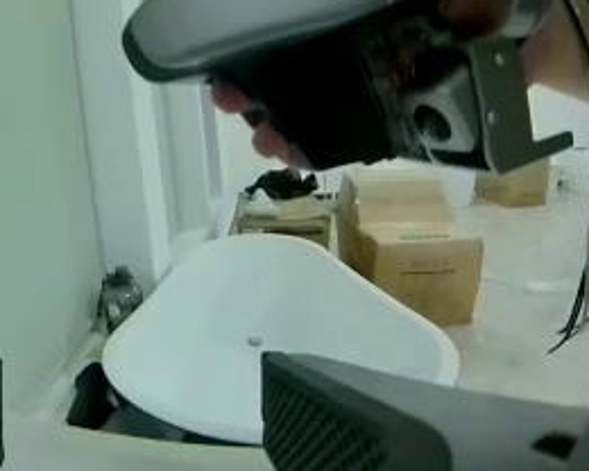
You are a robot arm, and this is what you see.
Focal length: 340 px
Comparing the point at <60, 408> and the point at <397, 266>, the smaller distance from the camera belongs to the point at <60, 408>.
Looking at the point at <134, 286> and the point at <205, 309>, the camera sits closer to the point at <134, 286>.
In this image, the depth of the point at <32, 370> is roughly 24 in.
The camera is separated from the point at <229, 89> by 5 in.
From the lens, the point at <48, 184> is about 27 in away.
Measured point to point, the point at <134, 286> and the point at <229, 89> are 37 in apart.
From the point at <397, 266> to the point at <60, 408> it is 61 in.
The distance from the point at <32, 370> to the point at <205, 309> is 31 in.
